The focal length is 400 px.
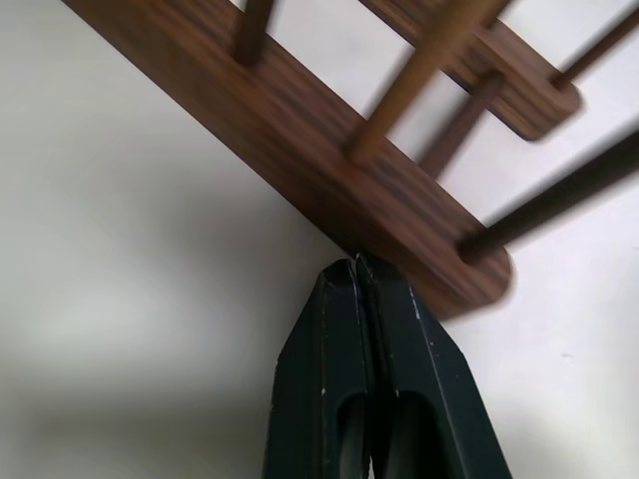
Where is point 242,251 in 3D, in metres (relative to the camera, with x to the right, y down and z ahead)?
(-0.018, 0.003, 0.101)

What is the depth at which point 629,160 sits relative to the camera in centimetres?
6.0

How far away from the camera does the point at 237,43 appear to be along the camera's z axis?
96 mm

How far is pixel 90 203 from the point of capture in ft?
0.310

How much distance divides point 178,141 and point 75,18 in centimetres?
5.0

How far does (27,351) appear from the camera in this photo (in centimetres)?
7.9

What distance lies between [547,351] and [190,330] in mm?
102

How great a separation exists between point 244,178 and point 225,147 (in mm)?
11

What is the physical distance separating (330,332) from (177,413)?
1.65 inches

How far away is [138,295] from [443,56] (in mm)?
81

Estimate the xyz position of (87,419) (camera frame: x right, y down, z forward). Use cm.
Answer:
(-4.5, 3.6, 7.7)

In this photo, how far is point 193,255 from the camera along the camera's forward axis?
9.7 cm

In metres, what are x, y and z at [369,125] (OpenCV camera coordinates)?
(0.012, -0.025, 0.085)

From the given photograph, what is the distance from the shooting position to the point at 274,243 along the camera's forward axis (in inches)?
4.11

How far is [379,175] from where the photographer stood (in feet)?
0.322

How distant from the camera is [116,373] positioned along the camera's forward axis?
8.2cm

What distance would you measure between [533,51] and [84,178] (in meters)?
0.171

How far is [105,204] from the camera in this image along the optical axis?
0.095m
